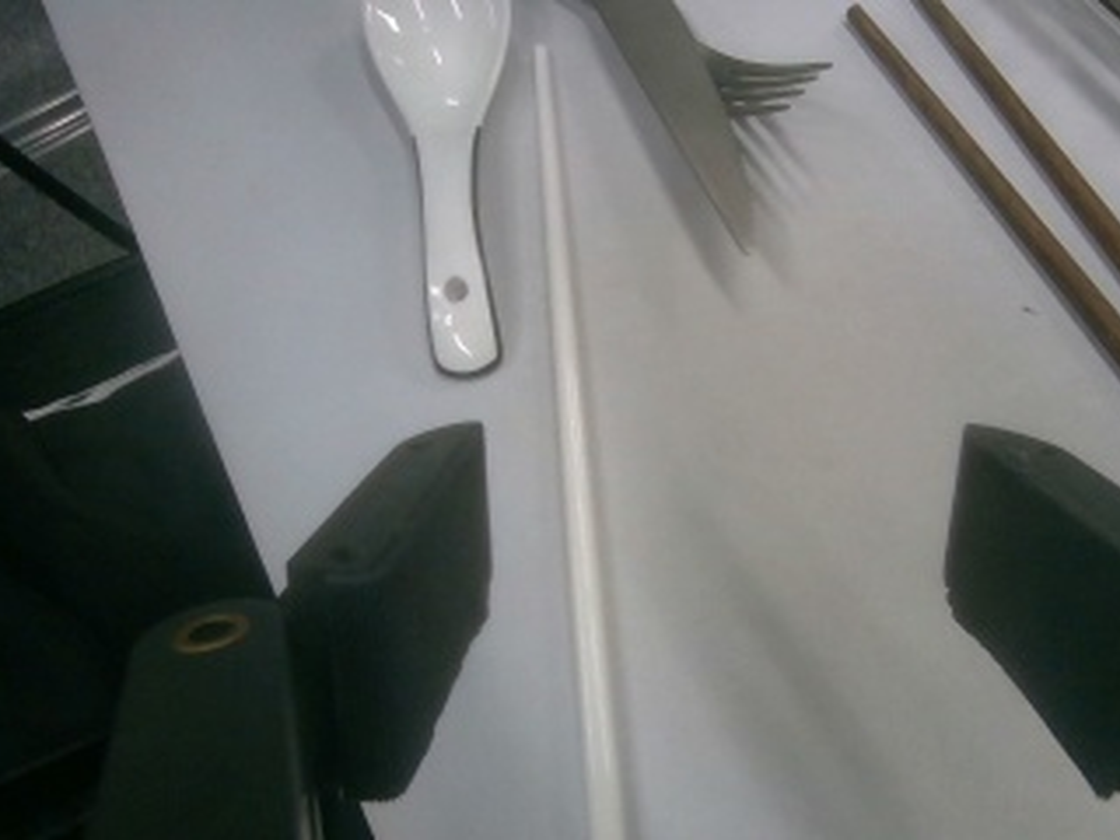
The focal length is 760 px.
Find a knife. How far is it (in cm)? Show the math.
Position in the image: (670, 40)
Edge pixels: (665, 126), (716, 95)
Span in the image = sqrt((716 - 665)^2 + (126 - 95)^2) = 60 px
True span: about 1.6 cm
Distance from the camera = focal length * true span / span in the image = 760 * 1.6 / 60 = 20.3 cm
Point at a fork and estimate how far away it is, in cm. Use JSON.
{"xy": [757, 85], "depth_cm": 21.3}
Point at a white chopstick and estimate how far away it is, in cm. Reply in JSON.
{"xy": [586, 575], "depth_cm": 17.3}
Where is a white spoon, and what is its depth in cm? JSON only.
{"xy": [435, 40], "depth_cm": 21.4}
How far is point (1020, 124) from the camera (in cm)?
20.2
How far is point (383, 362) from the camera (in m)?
0.196
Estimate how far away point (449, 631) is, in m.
0.085
